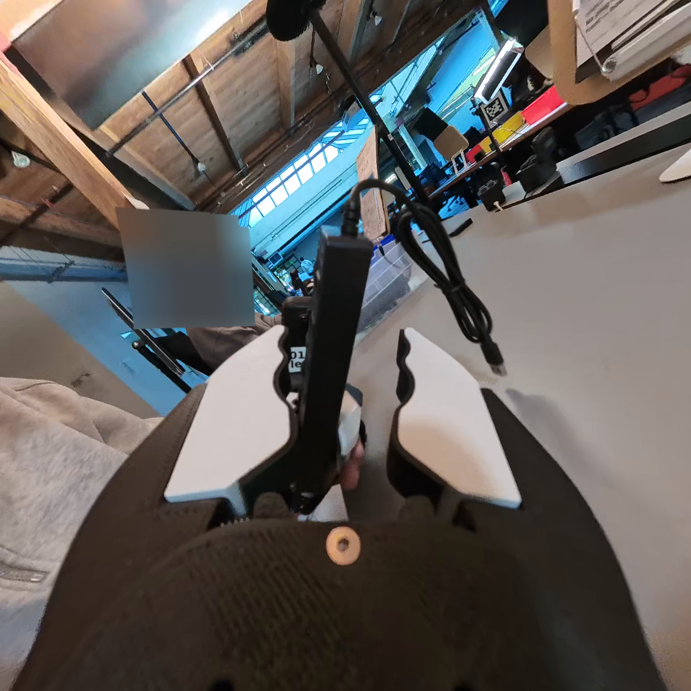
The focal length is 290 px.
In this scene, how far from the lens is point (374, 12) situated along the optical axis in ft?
14.981

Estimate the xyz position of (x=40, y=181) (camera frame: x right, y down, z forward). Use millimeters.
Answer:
(-3308, -1780, 3140)

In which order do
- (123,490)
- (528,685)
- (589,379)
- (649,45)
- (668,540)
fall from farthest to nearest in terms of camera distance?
(649,45) > (589,379) > (668,540) > (123,490) > (528,685)

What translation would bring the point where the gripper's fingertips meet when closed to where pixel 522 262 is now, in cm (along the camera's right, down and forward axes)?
(24.4, -10.7, 25.3)

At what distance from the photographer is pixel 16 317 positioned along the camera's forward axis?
324.5 centimetres

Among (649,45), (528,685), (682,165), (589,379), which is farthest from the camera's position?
(682,165)

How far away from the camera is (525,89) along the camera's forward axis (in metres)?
2.240

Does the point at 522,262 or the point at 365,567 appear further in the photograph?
the point at 522,262

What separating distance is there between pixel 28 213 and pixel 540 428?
4928mm

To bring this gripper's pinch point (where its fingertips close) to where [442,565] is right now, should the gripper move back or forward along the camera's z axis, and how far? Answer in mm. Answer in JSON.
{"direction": "back", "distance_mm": 97}

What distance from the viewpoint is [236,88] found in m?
4.050

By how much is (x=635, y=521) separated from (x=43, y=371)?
4811 millimetres

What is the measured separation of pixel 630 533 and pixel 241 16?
15.912 feet

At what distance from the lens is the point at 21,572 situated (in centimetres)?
18.6

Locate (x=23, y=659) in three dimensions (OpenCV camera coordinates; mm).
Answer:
(-178, 173, 160)

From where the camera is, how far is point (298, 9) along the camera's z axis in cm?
140.8

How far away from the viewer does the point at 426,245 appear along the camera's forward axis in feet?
3.114

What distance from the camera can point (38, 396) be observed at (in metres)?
0.313

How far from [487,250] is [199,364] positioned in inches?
42.96

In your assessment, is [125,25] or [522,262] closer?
[522,262]

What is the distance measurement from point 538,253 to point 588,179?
22.4 cm

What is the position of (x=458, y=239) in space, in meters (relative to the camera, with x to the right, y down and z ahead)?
(0.286, -0.268, 0.732)

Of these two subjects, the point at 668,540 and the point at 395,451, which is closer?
the point at 395,451

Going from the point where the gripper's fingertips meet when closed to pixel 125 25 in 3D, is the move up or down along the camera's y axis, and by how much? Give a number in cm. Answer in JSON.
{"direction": "up", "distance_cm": 188.3}

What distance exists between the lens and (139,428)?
0.380 meters

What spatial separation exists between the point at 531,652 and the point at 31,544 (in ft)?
0.986

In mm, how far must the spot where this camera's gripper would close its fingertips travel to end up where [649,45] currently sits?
380
